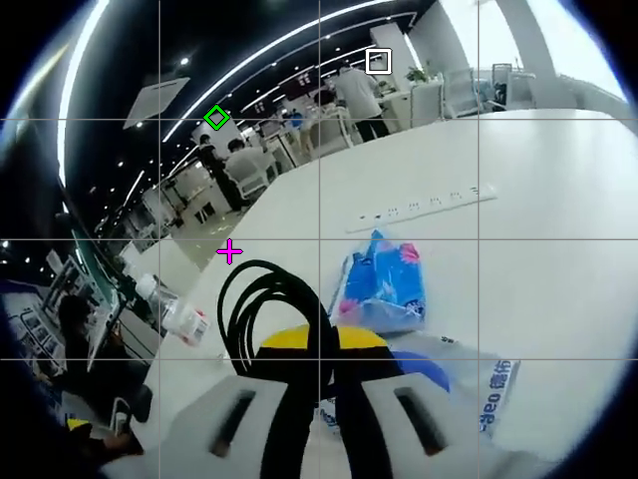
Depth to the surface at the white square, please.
About 4.08 meters

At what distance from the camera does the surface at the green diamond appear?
About 4.92 meters

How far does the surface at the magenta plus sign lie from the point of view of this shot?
About 0.58 meters

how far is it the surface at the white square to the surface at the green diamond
About 4.84 meters

